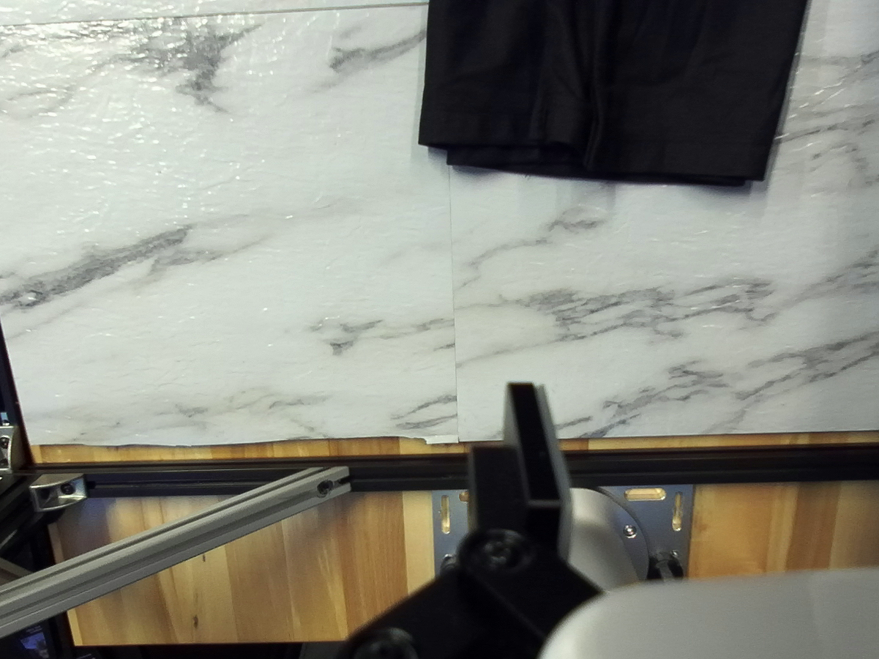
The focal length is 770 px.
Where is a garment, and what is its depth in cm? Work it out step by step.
Position in the image: (588, 88)
Endpoints: (424, 92), (784, 92)
Size in pixels = 784 − 424 = 360 px
Real size ≈ 20.8 cm
Distance from the camera = focal length × real size ÷ size in pixels = 770 × 20.8 ÷ 360 = 44.5 cm
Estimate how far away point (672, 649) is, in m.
0.072
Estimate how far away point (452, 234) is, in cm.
49.3
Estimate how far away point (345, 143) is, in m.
0.475
